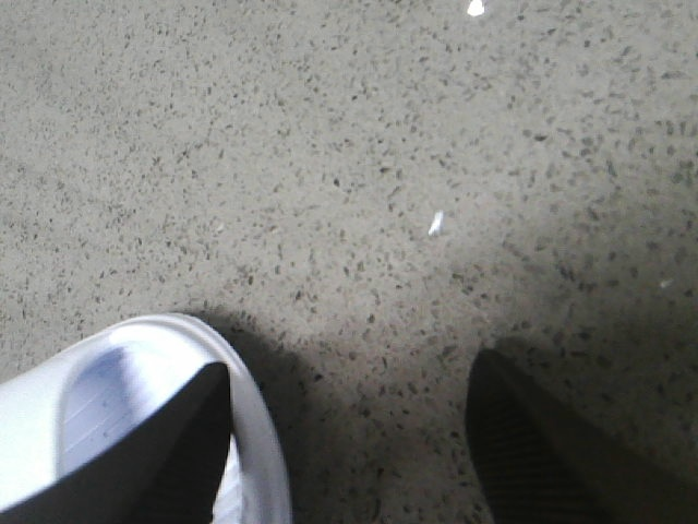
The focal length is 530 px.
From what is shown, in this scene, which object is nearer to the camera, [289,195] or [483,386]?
[483,386]

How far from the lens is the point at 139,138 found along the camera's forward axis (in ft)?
0.740

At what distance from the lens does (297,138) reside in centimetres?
18.4

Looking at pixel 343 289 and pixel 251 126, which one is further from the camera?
pixel 251 126

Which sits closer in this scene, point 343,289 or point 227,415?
point 227,415

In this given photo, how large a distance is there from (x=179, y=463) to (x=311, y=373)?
74 mm

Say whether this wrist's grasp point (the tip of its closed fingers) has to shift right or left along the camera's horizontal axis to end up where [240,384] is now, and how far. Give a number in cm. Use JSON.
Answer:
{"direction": "left", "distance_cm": 3.0}

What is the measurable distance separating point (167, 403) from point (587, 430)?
6.9 cm

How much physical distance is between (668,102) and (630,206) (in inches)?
1.11

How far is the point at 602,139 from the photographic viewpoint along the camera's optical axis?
5.36 inches

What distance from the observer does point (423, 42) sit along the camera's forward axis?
0.172 metres

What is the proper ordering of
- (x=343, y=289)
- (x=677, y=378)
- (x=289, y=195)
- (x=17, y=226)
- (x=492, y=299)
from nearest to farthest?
(x=677, y=378) < (x=492, y=299) < (x=343, y=289) < (x=289, y=195) < (x=17, y=226)

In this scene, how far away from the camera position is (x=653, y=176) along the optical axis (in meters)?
0.128

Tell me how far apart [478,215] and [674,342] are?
5.4 centimetres

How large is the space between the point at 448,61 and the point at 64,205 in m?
0.175

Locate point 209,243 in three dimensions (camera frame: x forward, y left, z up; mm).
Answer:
(188, 50, 2)

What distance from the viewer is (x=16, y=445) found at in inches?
5.52

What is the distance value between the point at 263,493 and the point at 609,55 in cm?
14.1

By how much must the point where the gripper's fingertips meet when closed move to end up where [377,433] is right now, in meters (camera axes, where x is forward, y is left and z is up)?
(0.022, -0.006, -0.016)

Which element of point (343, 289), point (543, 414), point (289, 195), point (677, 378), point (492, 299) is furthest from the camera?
point (289, 195)

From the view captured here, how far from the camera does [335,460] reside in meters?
0.143

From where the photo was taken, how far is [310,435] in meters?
0.148

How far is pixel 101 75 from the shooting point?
0.253 metres

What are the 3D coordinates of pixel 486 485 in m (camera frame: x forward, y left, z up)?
(0.107, -0.027, -0.046)

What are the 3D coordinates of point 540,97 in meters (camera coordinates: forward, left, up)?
(0.147, -0.051, 0.042)

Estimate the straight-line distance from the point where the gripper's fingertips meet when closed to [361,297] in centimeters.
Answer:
4.1

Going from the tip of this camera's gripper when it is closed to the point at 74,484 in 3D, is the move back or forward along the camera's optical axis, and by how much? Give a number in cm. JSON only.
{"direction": "back", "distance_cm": 4.6}
